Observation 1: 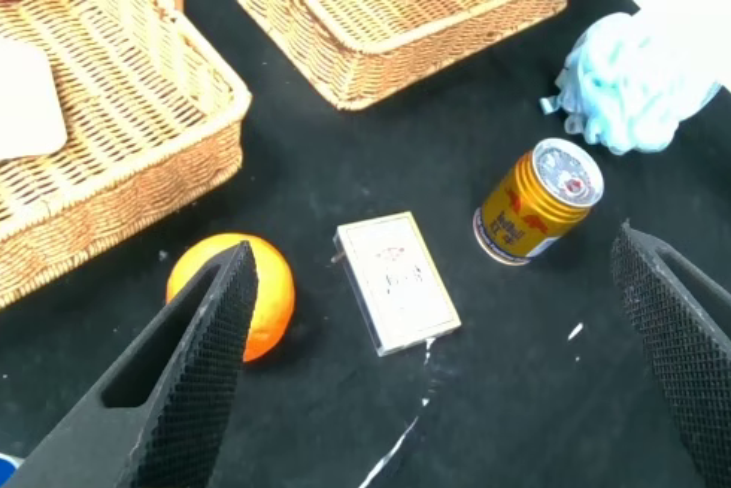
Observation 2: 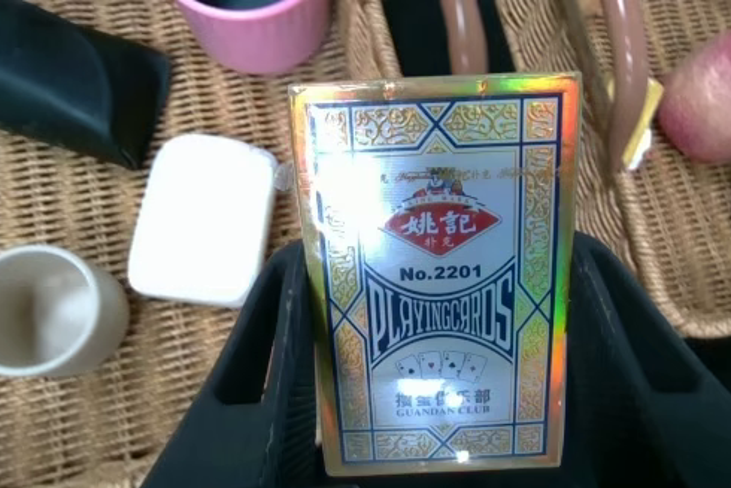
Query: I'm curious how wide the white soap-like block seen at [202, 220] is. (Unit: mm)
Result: 60 millimeters
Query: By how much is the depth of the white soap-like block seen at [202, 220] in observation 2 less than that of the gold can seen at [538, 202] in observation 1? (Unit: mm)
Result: 115 millimeters
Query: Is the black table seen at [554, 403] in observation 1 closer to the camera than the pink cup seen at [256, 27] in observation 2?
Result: No
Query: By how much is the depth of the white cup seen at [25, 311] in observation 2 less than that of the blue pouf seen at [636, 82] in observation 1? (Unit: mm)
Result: 216 millimeters
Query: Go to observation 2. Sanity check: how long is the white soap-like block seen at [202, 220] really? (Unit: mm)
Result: 84 millimeters
